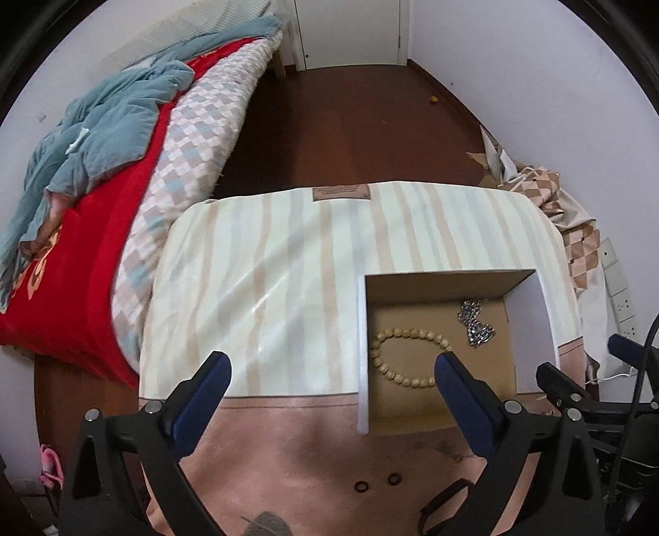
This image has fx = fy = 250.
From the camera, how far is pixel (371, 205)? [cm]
about 30.7 cm
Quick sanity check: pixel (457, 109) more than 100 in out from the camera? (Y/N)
N
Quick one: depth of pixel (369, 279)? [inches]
about 7.9 in
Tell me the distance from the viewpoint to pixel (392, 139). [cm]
about 105.2 cm
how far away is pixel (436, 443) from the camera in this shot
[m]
about 0.193 m
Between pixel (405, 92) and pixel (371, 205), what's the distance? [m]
about 1.561 m
